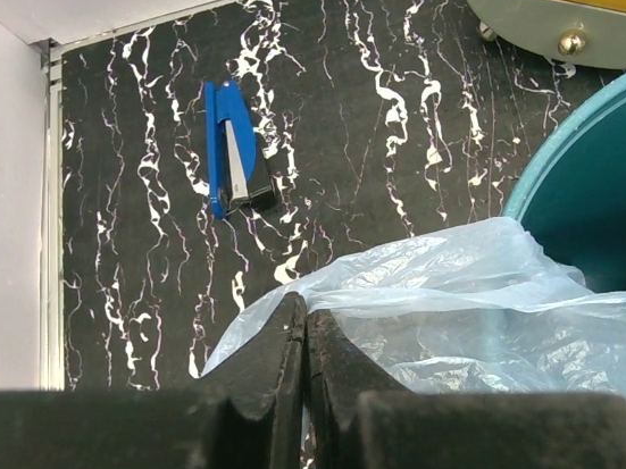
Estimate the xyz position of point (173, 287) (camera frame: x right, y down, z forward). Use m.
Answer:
(-0.147, 0.056, 0.515)

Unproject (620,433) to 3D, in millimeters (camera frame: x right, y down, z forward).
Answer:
(20, 13, 31)

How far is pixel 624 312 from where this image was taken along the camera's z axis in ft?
0.499

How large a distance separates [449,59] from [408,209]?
169 mm

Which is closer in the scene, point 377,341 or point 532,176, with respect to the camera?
point 377,341

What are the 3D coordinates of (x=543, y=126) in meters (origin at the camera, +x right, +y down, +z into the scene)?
(0.224, -0.105, 0.477)

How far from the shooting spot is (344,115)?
52.5 centimetres

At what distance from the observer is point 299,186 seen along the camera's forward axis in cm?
51.5

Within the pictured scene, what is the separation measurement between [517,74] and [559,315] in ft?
1.351

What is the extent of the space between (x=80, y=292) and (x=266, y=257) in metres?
0.216

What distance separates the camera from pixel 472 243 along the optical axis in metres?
0.165

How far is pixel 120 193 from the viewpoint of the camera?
0.559m

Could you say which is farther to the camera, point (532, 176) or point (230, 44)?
point (230, 44)

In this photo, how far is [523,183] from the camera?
19.3 centimetres

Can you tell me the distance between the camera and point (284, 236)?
50.3cm

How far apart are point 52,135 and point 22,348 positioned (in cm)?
25.9

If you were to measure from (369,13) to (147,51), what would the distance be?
0.272 metres

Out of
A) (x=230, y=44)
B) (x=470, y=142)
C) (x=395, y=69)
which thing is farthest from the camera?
(x=230, y=44)

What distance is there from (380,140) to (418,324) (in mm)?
380

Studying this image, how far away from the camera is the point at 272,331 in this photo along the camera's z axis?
11.0cm

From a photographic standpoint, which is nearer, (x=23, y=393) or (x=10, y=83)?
(x=23, y=393)

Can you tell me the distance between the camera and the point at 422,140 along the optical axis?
50.0 cm

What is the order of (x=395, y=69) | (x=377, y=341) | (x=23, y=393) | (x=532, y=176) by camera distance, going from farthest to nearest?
(x=395, y=69), (x=532, y=176), (x=377, y=341), (x=23, y=393)
